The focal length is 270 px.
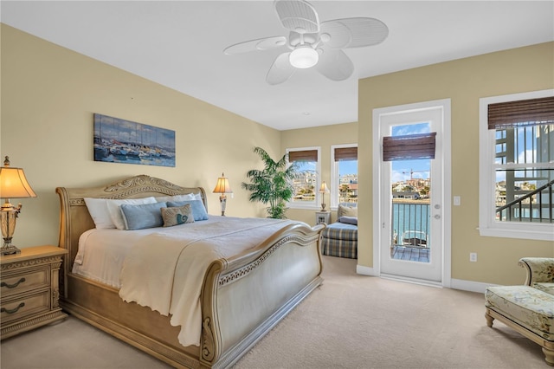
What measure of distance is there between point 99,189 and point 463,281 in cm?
452

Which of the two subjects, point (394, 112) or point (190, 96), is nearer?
point (394, 112)

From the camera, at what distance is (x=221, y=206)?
512 cm

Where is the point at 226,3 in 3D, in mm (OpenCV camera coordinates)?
(-426, -1518, 2277)

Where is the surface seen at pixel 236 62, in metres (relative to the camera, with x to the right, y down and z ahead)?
(-0.50, -1.50, 3.34)

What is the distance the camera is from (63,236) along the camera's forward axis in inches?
111

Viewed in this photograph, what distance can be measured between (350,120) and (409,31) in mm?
3520

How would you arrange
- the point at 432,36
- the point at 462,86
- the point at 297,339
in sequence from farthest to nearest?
the point at 462,86, the point at 432,36, the point at 297,339

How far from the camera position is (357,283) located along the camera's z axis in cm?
354

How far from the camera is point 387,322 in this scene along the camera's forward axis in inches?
99.7

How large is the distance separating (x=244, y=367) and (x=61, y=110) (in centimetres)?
316

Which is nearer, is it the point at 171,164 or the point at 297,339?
the point at 297,339

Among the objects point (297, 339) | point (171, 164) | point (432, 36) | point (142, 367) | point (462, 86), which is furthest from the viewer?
point (171, 164)

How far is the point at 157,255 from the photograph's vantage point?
79.7 inches

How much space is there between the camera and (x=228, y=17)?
2.46 metres

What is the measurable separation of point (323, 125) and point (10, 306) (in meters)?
6.01

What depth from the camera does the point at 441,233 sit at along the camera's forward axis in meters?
3.51

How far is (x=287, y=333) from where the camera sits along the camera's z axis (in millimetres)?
2318

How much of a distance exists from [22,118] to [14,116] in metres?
0.06

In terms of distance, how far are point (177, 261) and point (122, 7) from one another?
2205mm

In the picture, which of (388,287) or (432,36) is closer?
(432,36)

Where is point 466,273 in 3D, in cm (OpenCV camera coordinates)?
(231, 108, 331)

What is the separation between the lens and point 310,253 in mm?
3334
